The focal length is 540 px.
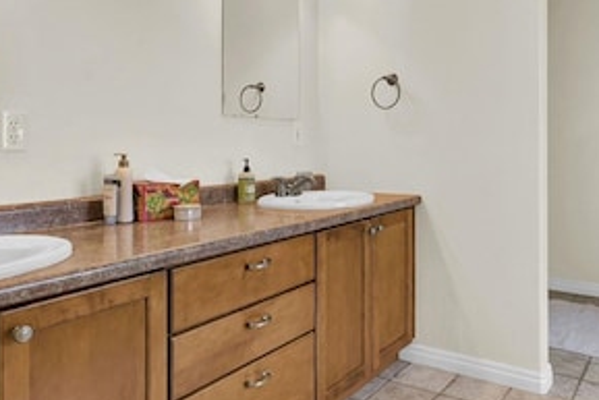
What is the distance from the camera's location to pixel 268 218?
1937mm

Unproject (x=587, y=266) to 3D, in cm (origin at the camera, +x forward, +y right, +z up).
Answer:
(371, 204, -46)

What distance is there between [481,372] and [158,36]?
6.69 ft

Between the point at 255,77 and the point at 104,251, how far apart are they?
1.33 m

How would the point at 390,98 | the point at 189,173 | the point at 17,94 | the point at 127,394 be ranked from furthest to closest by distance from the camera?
the point at 390,98 → the point at 189,173 → the point at 17,94 → the point at 127,394

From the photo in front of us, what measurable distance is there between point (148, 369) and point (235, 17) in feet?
5.12

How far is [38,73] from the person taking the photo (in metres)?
1.73

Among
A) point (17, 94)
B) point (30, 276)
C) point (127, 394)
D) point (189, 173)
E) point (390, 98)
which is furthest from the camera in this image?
point (390, 98)

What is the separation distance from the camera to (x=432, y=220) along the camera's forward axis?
103 inches

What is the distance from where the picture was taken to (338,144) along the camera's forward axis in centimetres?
287

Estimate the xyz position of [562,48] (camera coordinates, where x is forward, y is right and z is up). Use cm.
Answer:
(361, 188, 108)

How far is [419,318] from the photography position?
8.88 feet

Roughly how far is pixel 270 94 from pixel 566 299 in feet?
8.31

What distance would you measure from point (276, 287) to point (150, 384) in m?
0.51

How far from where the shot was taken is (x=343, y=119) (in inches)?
112

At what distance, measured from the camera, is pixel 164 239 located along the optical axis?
5.16ft

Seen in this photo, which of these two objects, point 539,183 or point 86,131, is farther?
point 539,183

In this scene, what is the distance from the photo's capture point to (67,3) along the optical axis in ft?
5.84

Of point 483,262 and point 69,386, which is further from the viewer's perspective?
point 483,262

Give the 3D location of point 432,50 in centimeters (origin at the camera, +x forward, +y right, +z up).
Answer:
(251, 65, 73)

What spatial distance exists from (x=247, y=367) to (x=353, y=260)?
660 millimetres

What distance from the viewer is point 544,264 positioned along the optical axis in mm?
2366
